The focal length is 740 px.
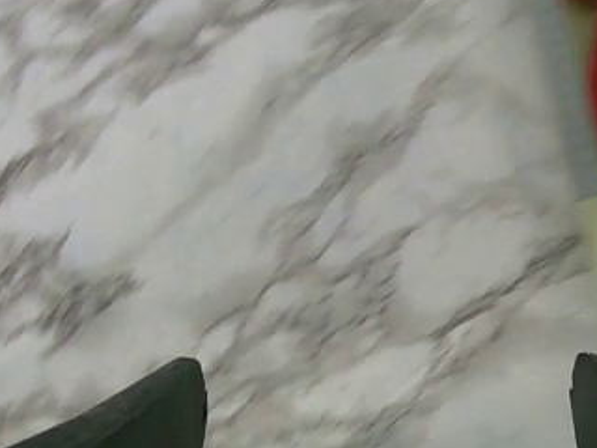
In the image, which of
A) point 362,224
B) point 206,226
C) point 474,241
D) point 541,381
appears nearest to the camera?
point 541,381

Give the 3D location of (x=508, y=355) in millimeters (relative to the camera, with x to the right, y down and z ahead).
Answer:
(95, 60, 320)

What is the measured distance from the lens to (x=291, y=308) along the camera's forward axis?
0.368 m

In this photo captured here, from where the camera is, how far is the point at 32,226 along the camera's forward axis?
442mm

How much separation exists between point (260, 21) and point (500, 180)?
0.509 feet

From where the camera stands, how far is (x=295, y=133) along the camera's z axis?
38.1cm

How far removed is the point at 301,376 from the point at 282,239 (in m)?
0.069

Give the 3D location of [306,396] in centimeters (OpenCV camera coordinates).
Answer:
(0.5, 8.5, 35.8)

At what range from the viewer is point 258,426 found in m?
0.367

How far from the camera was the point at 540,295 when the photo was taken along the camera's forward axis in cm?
31.8

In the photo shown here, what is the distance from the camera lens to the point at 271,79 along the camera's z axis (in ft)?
1.283

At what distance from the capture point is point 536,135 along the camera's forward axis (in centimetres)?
32.9

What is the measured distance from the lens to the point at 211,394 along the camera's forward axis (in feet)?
1.245

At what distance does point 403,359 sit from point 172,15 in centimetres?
22.7

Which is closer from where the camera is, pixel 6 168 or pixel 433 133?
pixel 433 133

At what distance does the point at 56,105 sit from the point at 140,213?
0.087 m

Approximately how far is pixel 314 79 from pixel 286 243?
0.084m

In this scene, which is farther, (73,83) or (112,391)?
(73,83)

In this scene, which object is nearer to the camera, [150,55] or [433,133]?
[433,133]

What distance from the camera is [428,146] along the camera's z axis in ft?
1.150

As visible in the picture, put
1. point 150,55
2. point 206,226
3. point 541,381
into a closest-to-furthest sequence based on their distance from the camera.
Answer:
1. point 541,381
2. point 206,226
3. point 150,55

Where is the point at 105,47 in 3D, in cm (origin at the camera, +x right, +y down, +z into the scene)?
(-10.6, -9.8, 43.8)

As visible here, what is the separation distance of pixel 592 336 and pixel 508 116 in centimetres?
10.9
